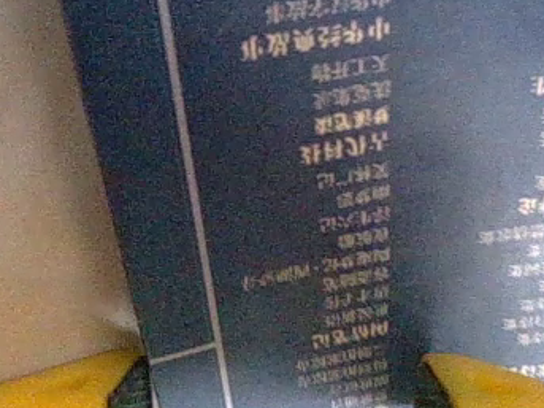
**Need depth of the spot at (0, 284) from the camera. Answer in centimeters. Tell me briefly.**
Maybe 7.6 centimeters.

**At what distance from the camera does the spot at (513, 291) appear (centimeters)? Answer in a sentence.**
It's about 8.9 centimeters away.

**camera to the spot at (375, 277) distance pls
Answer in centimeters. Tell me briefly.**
Approximately 8.6 centimeters.

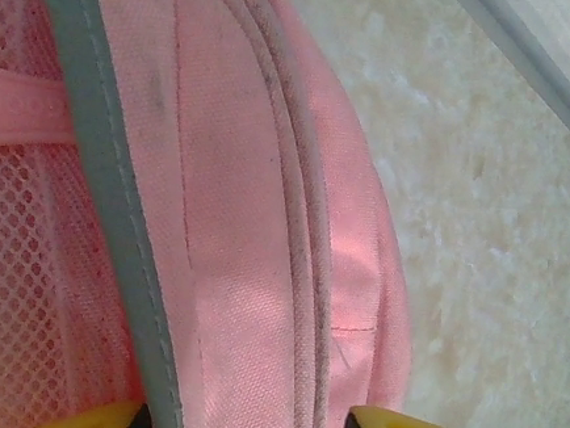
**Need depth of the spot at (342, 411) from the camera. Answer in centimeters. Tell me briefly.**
Maybe 17.2 centimeters.

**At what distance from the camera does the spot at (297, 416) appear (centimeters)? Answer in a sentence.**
It's about 12.6 centimeters away.

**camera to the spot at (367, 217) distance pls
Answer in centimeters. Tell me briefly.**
Approximately 16.7 centimeters.

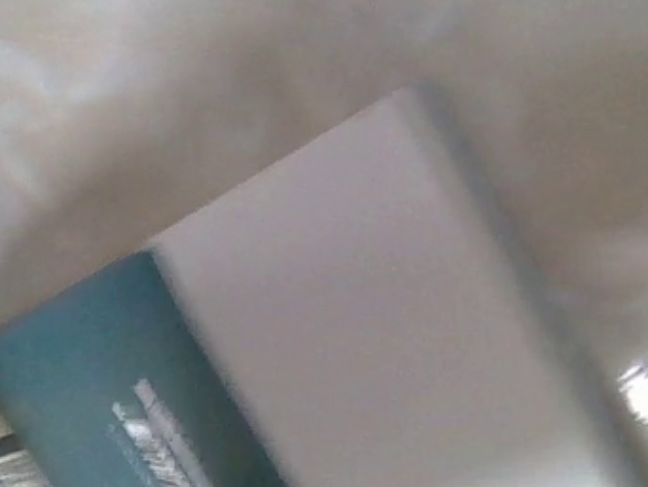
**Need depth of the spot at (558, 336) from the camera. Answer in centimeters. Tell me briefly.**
Maybe 12.3 centimeters.

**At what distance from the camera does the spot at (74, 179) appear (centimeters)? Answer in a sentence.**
It's about 16.3 centimeters away.

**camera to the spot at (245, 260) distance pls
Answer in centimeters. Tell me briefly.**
Approximately 14.9 centimeters.

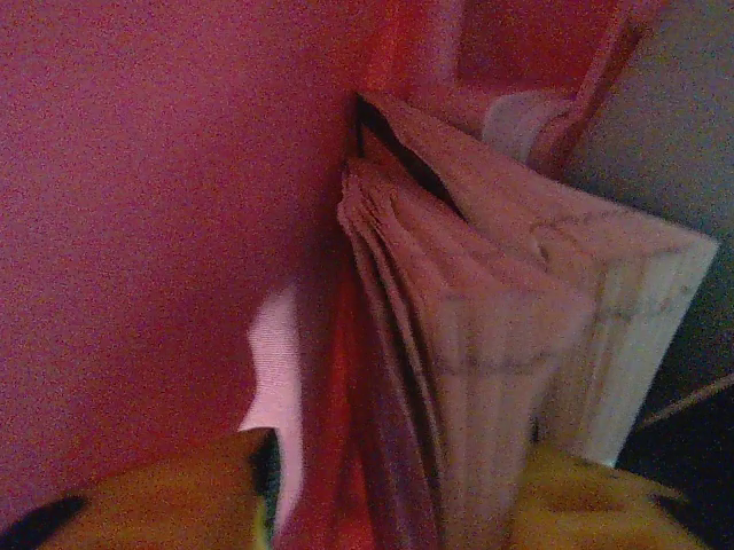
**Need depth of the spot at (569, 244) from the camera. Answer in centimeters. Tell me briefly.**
Maybe 6.9 centimeters.

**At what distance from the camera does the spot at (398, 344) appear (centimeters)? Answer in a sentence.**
It's about 6.9 centimeters away.

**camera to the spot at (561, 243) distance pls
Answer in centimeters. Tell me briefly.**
Approximately 6.9 centimeters.

